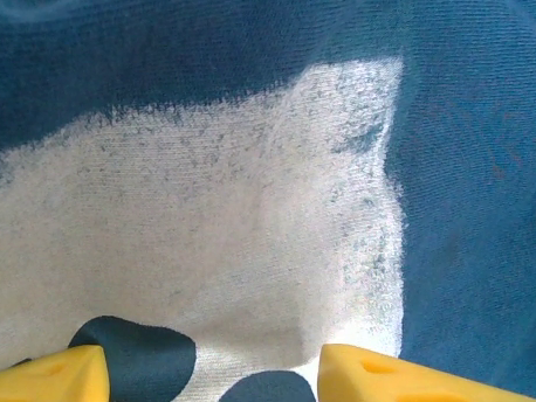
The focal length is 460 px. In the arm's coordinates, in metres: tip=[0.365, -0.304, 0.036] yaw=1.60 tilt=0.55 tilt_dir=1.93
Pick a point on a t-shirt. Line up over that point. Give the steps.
T-shirt: pixel (212, 153)
Going straight down, the gripper lands at: (203, 361)
Gap right in the image ≈ -0.002 m
Gap up in the image ≈ 0.045 m
Image right, in the arm's axes = (cos(yaw), sin(yaw)) = (cos(1.60), sin(1.60)) = (-0.029, 1.000)
Image up, in the arm's axes = (-sin(yaw), cos(yaw)) = (-1.000, -0.029)
Move = gap right × image right + gap up × image up = -0.002 × (-0.029, 1.000) + 0.045 × (-1.000, -0.029) = (-0.045, -0.003) m
New position = tip + move = (0.365, -0.304) + (-0.045, -0.003) = (0.320, -0.307) m
Distance to move = √((-0.045)² + (-0.003)²) = 0.045 m
Already lined up (within 0.02 m)? 0.045 ≥ 0.02, so no
